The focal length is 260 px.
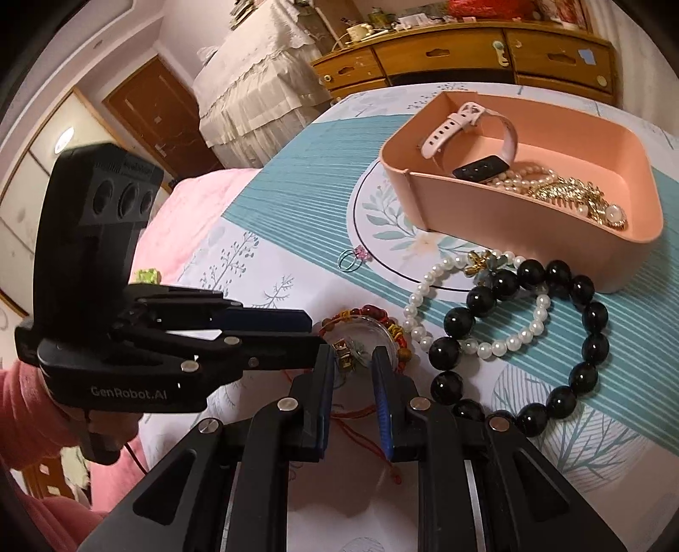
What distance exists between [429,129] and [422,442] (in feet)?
0.70

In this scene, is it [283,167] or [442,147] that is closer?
[442,147]

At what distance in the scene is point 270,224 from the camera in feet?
0.93

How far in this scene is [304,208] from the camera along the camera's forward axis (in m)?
0.27

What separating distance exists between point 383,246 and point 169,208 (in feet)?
6.55

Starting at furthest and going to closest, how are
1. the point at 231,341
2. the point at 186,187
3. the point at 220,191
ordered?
the point at 186,187
the point at 220,191
the point at 231,341

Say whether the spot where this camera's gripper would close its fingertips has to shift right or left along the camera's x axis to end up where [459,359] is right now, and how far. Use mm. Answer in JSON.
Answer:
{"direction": "right", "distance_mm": 52}

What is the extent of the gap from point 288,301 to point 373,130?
0.871ft

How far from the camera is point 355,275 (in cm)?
18.8

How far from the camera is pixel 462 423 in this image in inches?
2.76

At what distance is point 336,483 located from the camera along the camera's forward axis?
0.376 feet

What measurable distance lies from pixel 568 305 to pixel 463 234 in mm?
82

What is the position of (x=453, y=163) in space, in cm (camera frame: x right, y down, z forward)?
(9.3, -11.4, 20.0)

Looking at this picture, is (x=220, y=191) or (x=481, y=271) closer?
(x=481, y=271)

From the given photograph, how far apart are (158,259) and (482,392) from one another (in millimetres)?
1384

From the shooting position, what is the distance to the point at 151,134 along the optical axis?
8.389ft

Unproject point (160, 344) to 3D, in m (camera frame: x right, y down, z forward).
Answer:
(-0.088, 0.025, 0.096)

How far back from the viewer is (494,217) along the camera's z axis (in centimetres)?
12.4

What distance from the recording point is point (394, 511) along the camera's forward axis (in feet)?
0.31

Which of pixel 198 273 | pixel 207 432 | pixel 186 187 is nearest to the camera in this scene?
pixel 207 432

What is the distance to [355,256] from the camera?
19.8cm

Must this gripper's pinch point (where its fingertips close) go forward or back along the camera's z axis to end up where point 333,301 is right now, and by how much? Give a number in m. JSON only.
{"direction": "forward", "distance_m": 0.055}

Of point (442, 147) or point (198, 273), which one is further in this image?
point (198, 273)

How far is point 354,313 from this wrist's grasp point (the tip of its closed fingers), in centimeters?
3.9

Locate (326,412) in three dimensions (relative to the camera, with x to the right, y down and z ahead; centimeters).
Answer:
(-0.7, 3.9, 7.8)

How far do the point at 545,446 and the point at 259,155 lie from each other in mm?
2372

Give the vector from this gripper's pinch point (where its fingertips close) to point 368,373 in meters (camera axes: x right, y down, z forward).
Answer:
(0.010, 0.011, 0.014)
